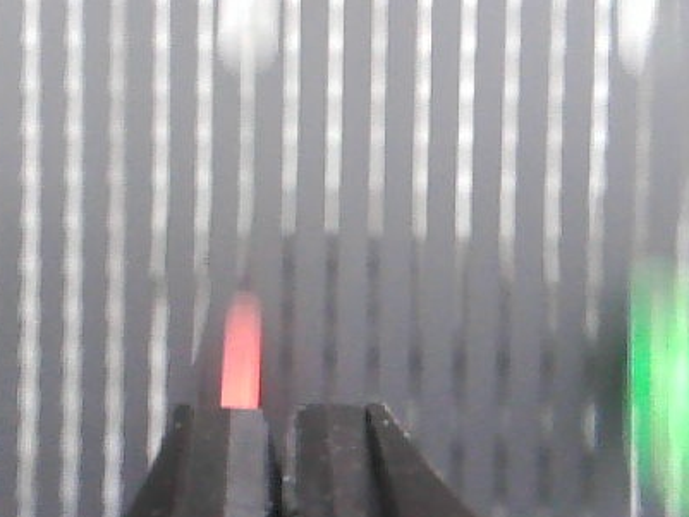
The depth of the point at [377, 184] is 32 centimetres.
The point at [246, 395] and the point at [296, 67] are 12 centimetres apart.
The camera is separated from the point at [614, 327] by 33 centimetres.
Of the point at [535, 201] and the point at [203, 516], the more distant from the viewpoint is the point at [535, 201].
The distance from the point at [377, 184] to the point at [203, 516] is 24 centimetres.
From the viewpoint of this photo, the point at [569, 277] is 32 centimetres away.
